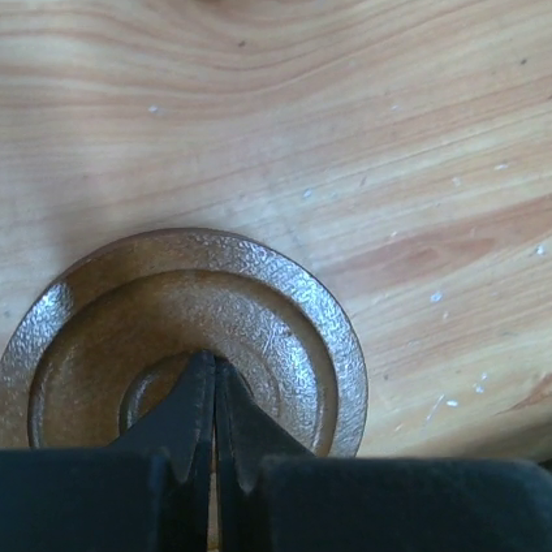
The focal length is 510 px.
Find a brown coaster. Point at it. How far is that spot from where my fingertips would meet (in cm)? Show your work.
Where the fingertips would meet: at (213, 368), depth ≈ 14.9 cm
Brown coaster: at (102, 345), depth ≈ 14.4 cm
Forward = object depth - fingertip depth = 14.4 - 14.9 = -0.5 cm
Right of the fingertips ≈ -3.1 cm
Down from the fingertips ≈ -0.7 cm
Distance = sqrt(forward^2 + right^2 + down^2) = sqrt((-0.5)^2 + (-3.1)^2 + (-0.7)^2) = 3.2 cm
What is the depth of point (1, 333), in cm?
14.2
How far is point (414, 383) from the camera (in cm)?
17.1
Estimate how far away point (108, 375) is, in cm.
14.6
